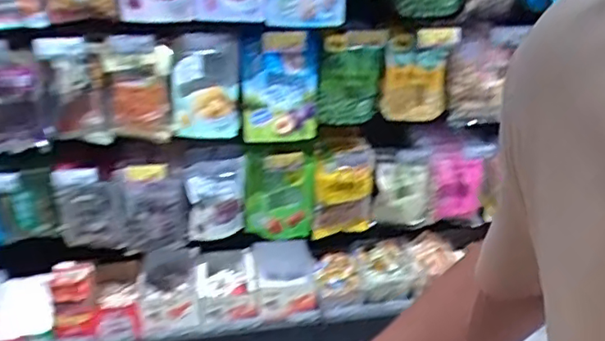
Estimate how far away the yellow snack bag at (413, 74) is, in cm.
154.1
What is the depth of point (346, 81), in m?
1.457
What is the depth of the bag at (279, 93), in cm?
140.0
